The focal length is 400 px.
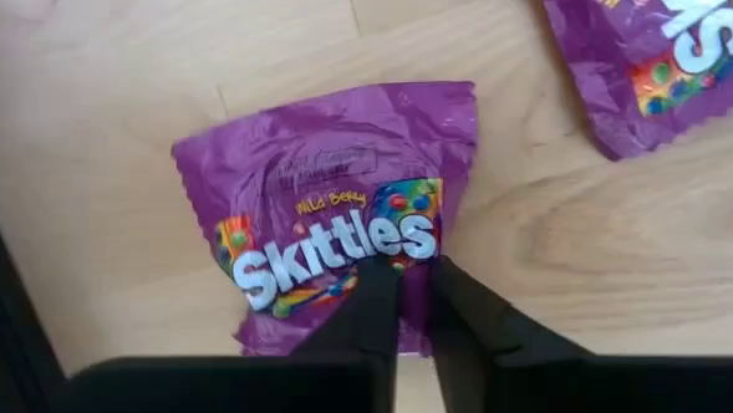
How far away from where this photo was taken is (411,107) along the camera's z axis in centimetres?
9.1

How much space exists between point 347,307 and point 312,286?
3.0 cm

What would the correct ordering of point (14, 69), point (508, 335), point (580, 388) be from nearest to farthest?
1. point (580, 388)
2. point (508, 335)
3. point (14, 69)

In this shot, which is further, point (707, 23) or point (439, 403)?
point (439, 403)

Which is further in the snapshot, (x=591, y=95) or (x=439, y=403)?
(x=439, y=403)

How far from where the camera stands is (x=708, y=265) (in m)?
0.095

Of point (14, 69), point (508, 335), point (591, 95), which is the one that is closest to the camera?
point (508, 335)

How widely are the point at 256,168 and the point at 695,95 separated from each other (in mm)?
97

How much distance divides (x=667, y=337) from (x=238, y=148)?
11.8cm

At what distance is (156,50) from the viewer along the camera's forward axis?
0.335 feet

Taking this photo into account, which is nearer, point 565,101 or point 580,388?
point 580,388

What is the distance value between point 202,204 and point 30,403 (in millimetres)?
82

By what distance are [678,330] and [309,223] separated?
9.7cm

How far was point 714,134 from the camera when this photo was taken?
8.9cm

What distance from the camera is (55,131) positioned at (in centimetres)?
11.1

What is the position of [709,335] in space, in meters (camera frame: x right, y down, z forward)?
(0.086, 0.032, 0.099)

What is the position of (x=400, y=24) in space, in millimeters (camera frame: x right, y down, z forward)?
(8, -42, 93)

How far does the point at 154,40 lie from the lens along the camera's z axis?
102 millimetres

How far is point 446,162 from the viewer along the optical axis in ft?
0.304

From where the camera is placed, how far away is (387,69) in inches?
3.76

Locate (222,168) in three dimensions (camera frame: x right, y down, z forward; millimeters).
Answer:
(-36, -9, 100)

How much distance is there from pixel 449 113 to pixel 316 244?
4.4cm

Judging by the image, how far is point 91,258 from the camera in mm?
119
